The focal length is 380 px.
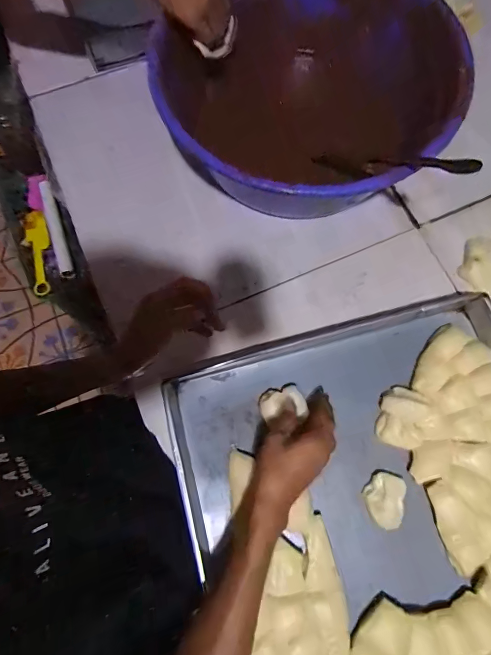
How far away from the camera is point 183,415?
51.5 cm

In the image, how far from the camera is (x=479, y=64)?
2.150 ft

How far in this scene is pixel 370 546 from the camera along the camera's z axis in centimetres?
48.5

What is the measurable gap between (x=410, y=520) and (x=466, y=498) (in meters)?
0.07

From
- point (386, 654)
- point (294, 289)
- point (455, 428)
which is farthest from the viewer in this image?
point (294, 289)

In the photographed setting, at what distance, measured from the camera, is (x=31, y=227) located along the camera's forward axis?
0.81 m

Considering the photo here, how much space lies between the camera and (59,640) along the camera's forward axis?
1.251 feet

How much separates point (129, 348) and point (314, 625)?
39.0 cm

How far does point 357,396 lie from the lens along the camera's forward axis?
52.1 centimetres

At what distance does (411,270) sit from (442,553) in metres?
0.39

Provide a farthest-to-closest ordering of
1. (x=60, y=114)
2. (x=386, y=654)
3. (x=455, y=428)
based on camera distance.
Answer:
(x=60, y=114)
(x=455, y=428)
(x=386, y=654)

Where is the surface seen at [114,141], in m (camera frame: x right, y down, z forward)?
(-0.303, -0.431, 0.869)

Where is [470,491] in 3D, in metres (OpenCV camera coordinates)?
(0.282, 0.206, 0.469)

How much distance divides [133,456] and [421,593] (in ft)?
1.28

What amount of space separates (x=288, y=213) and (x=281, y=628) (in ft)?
1.83

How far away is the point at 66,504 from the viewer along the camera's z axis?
45.2cm

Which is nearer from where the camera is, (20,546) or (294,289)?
(20,546)

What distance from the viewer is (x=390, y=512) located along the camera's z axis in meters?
0.46

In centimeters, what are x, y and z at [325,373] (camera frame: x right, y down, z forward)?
(11.3, 6.5, 53.2)

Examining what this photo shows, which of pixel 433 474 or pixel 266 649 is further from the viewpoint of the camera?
pixel 433 474

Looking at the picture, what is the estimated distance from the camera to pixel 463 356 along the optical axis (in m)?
0.51

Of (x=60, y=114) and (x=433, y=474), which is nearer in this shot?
(x=433, y=474)

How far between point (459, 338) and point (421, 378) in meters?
0.08
